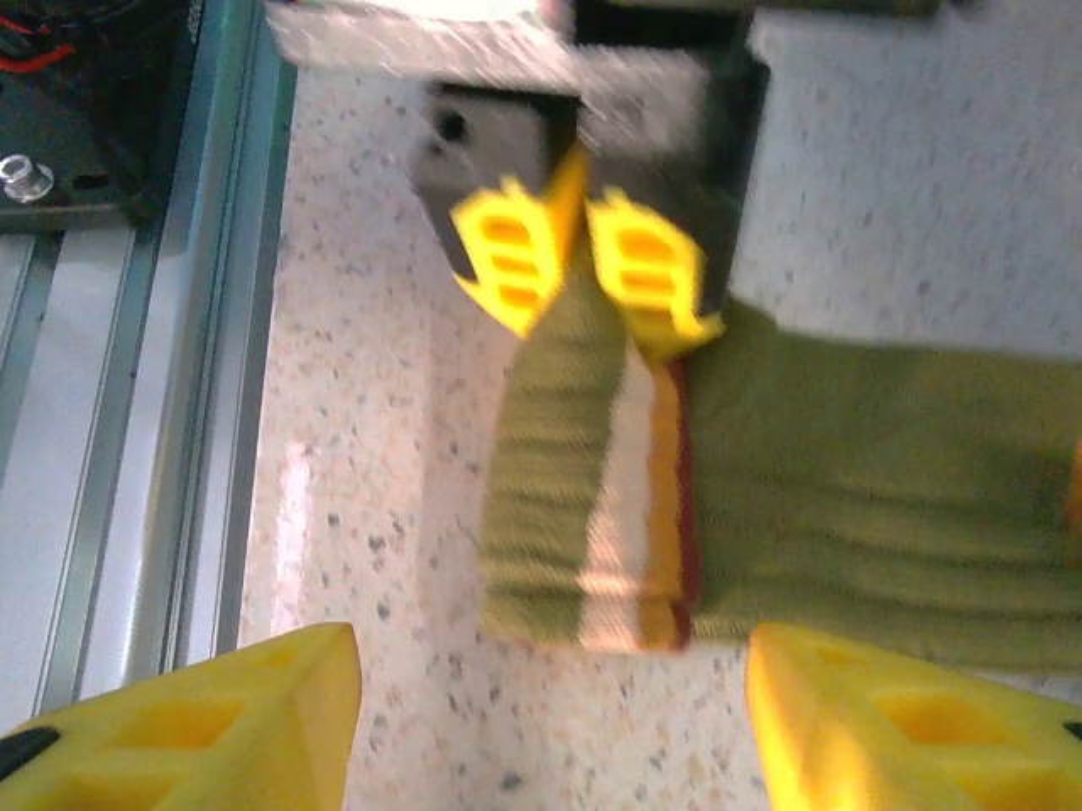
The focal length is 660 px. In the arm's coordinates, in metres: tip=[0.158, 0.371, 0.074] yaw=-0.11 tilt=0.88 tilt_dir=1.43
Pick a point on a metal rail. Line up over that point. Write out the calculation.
Metal rail: at (153, 338)
Where the gripper would land: (542, 678)
Offset right in the picture ≈ -0.111 m
Offset up in the picture ≈ 0.090 m
Picture right, in the arm's axes = (cos(yaw), sin(yaw)) = (cos(-0.11), sin(-0.11)) = (0.994, -0.110)
Picture up, in the arm's axes = (-sin(yaw), cos(yaw)) = (0.110, 0.994)
Move = offset right × picture right + offset up × picture up = -0.111 × (0.994, -0.110) + 0.090 × (0.110, 0.994) = (-0.100, 0.102) m
New position = tip + move = (0.158, 0.371) + (-0.100, 0.102) = (0.058, 0.473) m
Distance to move = √((-0.100)² + 0.102²) = 0.143 m
Lined up already (within 0.02 m)? 0.143 ≥ 0.02, so no
